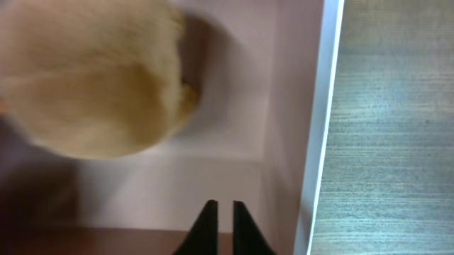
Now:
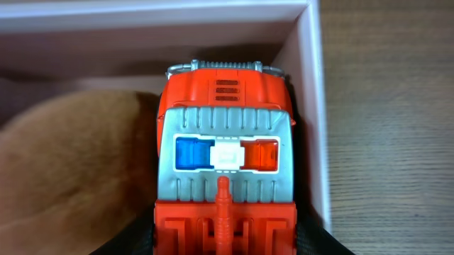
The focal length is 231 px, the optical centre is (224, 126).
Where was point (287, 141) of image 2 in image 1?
moved
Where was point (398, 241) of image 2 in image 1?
[409, 144]
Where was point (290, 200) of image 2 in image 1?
moved
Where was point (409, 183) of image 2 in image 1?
[427, 93]
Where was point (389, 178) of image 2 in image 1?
[410, 88]
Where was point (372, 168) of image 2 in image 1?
[396, 78]
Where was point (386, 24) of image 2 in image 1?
out of view
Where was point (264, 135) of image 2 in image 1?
out of view
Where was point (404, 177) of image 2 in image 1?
[424, 87]
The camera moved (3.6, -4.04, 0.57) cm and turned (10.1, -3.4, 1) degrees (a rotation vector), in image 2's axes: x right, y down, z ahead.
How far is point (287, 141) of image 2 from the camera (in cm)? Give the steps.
In image 1: it moved, so can't triangulate
Depth by eye ~ 7.2 cm
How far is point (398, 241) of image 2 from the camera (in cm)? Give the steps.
In image 1: (409, 144)
Lens distortion: small
Corrected for the turn = (409, 144) rotated by (-10.1, 3.4, -1) degrees = (439, 184)
Shift in y = 184 - 241 = -57 px
Pixels from centre = 184 - 126 = 58 px
Depth = (focal length * move down - pixels from centre * move ahead) / shift = (231 * (-4.04) - 58 * 0.57) / (-57) = (-933.24 - 33.06) / (-57) = -966.3 / (-57) = 17.0 cm
